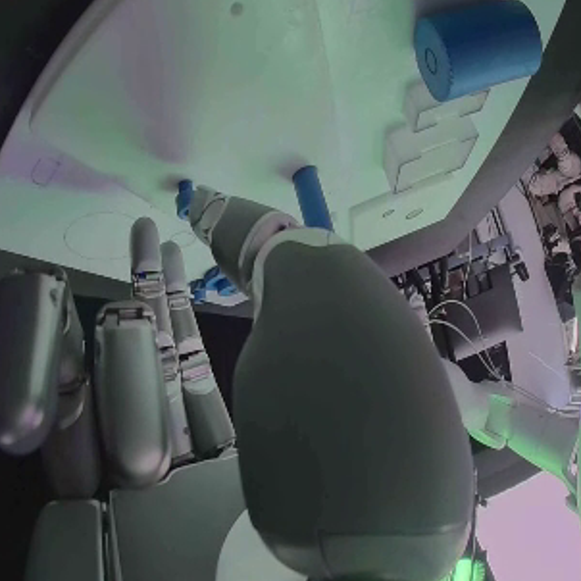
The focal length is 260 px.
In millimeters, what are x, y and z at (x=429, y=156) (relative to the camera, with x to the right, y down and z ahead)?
(104, -77, 170)

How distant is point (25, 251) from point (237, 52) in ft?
0.580

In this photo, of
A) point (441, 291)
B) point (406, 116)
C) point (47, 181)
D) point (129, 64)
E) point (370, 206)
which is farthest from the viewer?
point (441, 291)

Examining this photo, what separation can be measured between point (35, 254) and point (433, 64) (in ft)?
0.852

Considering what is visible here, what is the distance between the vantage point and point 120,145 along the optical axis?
0.095 metres

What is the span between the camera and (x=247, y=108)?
0.112 m

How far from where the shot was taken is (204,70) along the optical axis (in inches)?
3.34

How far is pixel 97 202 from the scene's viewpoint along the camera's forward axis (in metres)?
0.125

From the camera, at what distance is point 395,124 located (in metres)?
0.156

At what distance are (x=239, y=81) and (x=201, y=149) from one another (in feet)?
0.124

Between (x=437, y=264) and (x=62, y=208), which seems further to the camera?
(x=437, y=264)

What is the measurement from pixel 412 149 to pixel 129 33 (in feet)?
0.552

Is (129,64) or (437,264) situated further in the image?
(437,264)

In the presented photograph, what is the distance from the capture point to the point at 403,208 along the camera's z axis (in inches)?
10.59

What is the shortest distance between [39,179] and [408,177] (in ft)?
0.791

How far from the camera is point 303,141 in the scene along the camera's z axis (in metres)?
0.147

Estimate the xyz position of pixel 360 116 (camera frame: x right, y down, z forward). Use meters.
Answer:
(0.045, -0.083, 0.143)

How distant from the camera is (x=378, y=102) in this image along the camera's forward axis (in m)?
0.136

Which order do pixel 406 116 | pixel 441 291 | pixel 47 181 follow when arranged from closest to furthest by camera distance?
pixel 47 181 → pixel 406 116 → pixel 441 291

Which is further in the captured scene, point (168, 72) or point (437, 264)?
point (437, 264)

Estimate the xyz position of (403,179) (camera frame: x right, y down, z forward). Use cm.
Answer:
(8.7, -6.7, 18.4)

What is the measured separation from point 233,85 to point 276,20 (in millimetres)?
30

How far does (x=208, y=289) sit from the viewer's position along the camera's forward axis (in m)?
0.290
